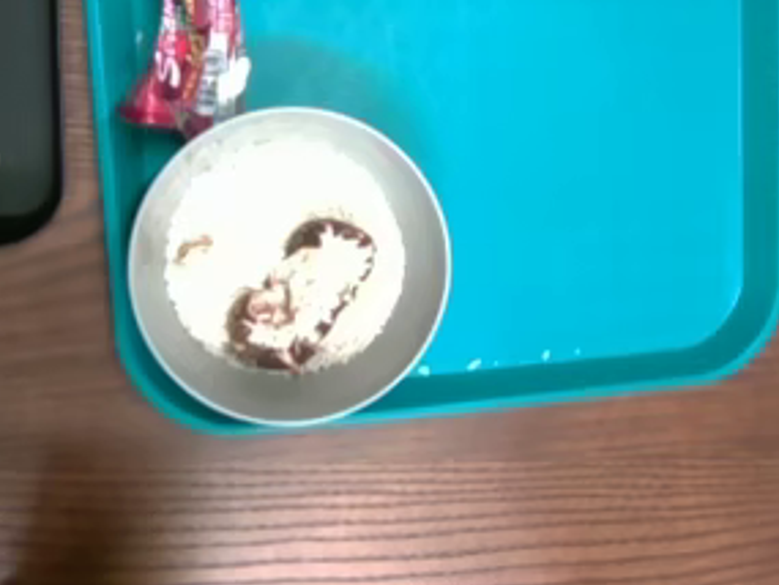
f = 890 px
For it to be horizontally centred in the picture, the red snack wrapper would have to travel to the right.
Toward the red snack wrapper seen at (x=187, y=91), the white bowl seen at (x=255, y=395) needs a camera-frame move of 22 millimetres left, 115 millimetres up and 19 millimetres back.
